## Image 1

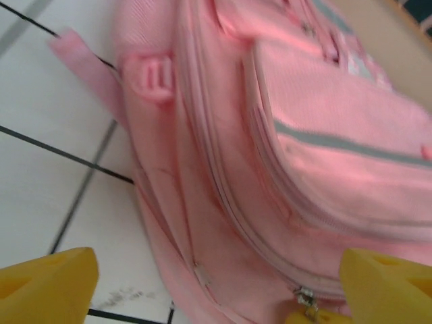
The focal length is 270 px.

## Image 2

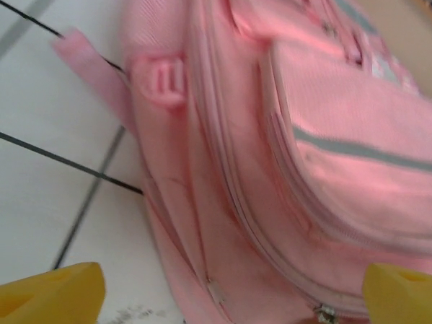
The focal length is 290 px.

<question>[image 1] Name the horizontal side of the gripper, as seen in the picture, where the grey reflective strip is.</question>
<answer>Right</answer>
